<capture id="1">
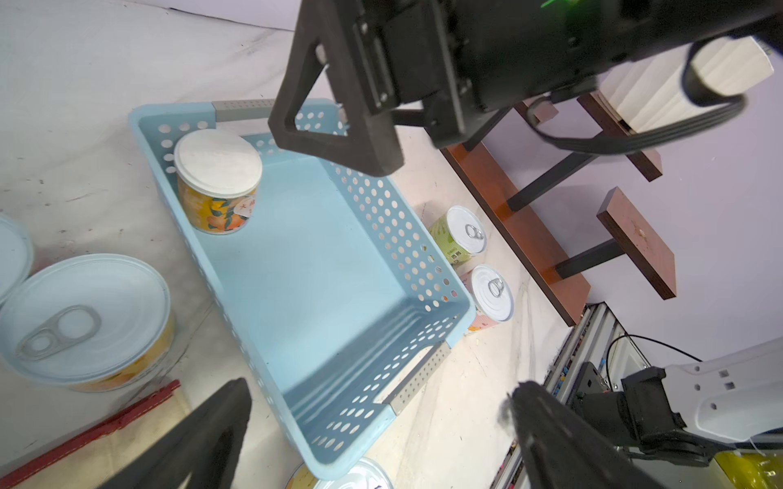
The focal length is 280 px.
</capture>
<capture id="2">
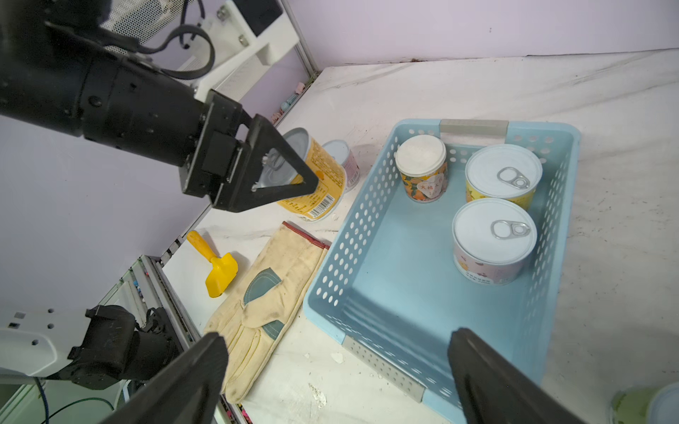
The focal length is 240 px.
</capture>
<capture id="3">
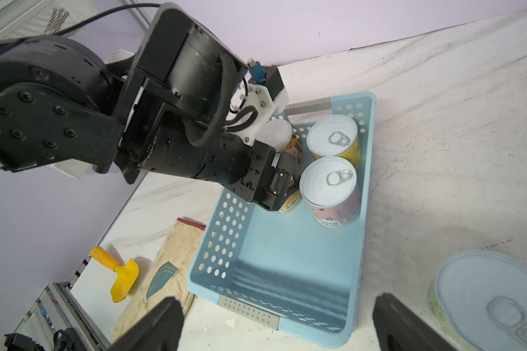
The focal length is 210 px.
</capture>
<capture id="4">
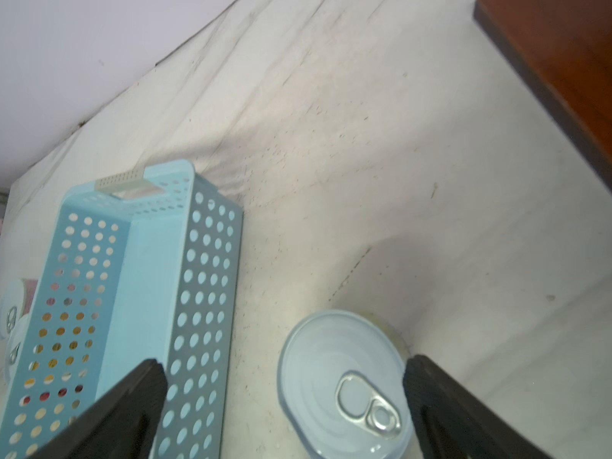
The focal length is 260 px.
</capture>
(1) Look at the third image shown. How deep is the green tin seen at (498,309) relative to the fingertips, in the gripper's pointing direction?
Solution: Around 46 millimetres to go.
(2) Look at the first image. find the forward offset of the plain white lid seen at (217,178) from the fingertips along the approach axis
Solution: I'd say 166 millimetres.
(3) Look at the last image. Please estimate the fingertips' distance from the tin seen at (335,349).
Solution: 62 millimetres from the fingertips.
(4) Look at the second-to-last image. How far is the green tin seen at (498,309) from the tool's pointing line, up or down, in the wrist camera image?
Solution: 66 millimetres down in the tool frame.
